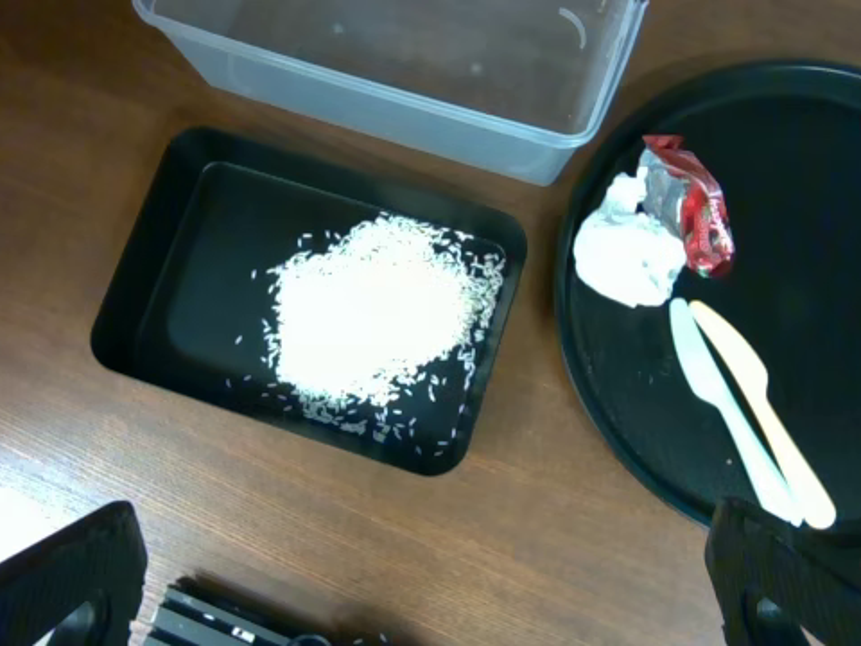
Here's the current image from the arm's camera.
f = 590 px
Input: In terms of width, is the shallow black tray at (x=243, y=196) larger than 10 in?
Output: no
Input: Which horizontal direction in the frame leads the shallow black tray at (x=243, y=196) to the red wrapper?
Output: right
